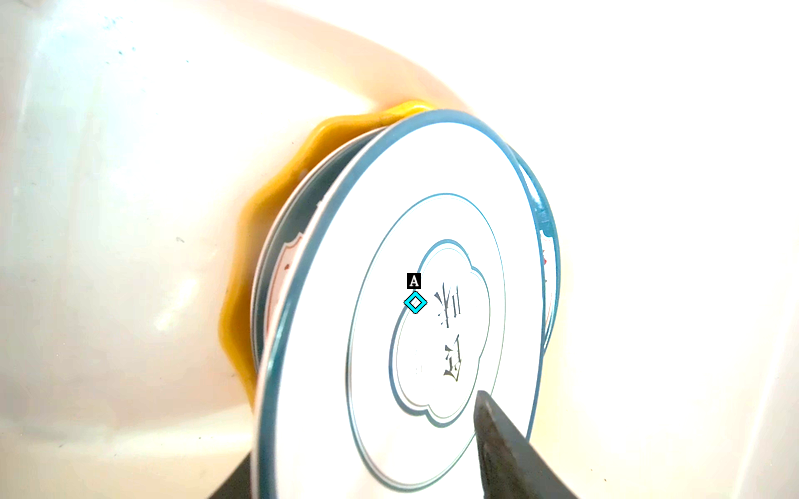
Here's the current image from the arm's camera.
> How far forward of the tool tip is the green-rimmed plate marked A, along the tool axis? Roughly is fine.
1 in
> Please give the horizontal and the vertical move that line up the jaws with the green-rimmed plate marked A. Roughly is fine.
right by 0 in; up by 1 in
